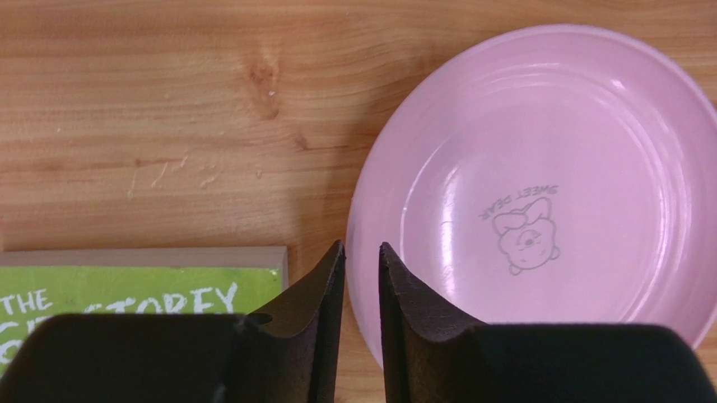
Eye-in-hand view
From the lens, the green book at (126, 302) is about 15.0 centimetres away.
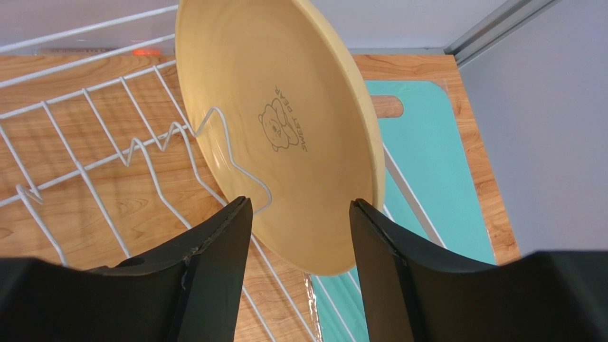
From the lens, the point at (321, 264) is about 19.8 centimetres away.
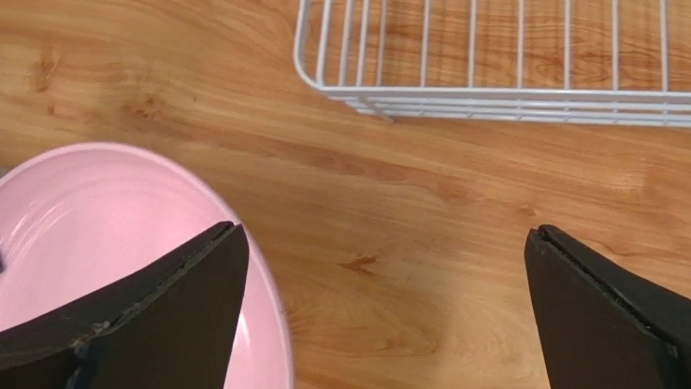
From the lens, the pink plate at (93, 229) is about 29.0 centimetres away.
